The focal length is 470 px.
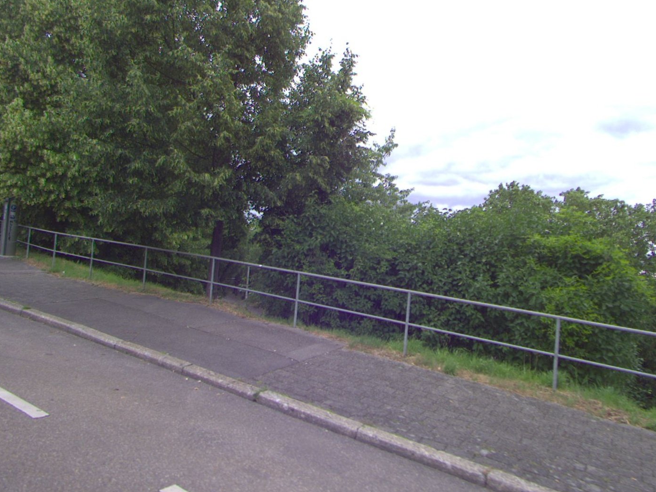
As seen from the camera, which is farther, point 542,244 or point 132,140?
point 132,140

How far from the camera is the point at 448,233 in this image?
9381 mm

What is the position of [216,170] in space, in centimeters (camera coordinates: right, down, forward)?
(-228, -150, 974)

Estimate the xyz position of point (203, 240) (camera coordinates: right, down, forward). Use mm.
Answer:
(-4830, -199, 18493)

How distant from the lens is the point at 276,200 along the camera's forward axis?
9.06m

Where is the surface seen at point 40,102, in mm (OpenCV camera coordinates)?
(-8631, -4177, 14591)

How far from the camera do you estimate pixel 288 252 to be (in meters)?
8.93

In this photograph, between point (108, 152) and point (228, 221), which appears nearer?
point (108, 152)

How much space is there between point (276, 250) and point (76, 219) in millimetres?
8442

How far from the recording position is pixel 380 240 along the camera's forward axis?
896cm

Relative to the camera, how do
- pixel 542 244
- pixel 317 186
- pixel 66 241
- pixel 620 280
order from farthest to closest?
1. pixel 66 241
2. pixel 317 186
3. pixel 542 244
4. pixel 620 280

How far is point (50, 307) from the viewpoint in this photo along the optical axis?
7843 millimetres

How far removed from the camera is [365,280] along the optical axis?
8.72 m

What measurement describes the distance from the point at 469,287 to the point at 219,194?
15.9 ft

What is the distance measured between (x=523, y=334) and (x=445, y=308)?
1.61 metres

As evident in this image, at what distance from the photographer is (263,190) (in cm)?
904

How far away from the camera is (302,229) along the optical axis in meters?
9.62

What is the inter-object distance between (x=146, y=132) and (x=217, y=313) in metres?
3.28

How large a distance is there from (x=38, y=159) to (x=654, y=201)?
47343 mm

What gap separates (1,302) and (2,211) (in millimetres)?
9534

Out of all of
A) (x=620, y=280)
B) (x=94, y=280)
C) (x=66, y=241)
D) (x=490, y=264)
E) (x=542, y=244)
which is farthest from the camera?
(x=66, y=241)

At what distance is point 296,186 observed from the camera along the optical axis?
938 cm

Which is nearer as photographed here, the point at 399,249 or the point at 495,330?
the point at 495,330
